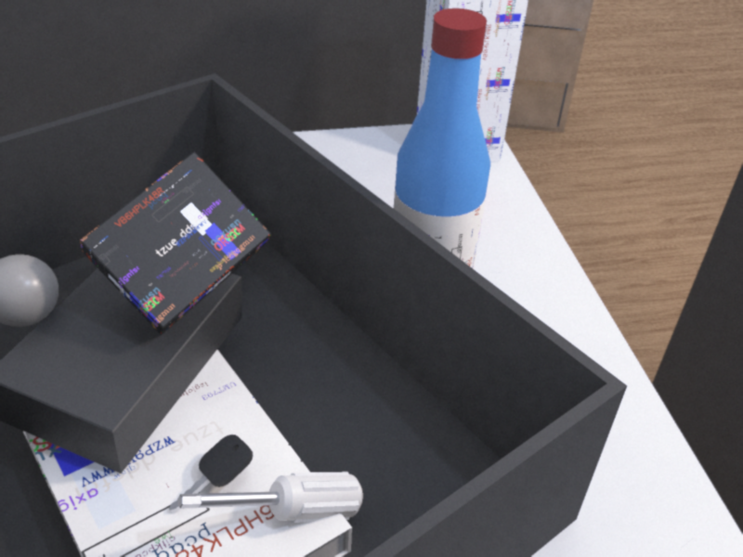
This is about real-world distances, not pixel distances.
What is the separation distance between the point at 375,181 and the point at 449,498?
1.415 ft

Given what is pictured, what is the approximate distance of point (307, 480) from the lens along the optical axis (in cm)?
42.6

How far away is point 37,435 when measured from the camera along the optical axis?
45.8cm

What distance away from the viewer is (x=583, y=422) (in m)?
0.378

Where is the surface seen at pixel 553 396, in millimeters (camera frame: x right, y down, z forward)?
(99, 64, 430)

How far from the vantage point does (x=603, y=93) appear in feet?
7.044

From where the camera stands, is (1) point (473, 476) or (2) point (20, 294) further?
(1) point (473, 476)

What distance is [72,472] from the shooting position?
44.7cm

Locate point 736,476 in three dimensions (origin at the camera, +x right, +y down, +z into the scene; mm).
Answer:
(471, 256, 1019)

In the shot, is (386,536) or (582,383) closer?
(582,383)

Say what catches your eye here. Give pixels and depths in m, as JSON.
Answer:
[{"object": "bottle", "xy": [448, 140], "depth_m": 0.472}, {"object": "box", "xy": [175, 242], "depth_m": 0.461}]

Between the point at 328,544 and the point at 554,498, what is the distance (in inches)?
4.87

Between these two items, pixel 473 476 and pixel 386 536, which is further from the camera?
pixel 473 476

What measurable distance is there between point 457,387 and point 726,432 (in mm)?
680

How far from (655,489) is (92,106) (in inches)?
28.32

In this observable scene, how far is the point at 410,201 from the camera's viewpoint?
500 millimetres

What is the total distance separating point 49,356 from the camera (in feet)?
1.492

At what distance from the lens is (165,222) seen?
1.516ft
